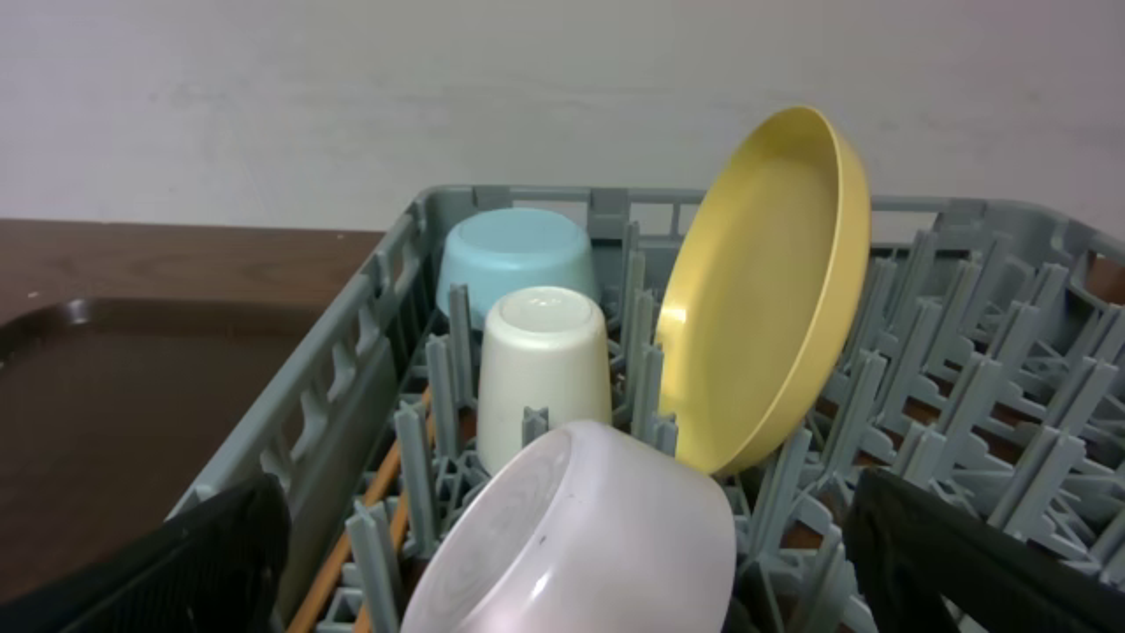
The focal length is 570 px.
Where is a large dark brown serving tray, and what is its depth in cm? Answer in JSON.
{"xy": [134, 375], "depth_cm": 40.2}
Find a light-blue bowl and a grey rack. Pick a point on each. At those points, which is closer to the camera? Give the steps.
Light-blue bowl: at (517, 248), depth ≈ 36.5 cm
Grey rack: at (974, 389), depth ≈ 28.3 cm
Compare the depths: 28.3 < 36.5
Answer: grey rack
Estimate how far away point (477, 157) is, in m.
0.585
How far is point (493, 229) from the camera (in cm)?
39.2
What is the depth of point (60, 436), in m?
0.348
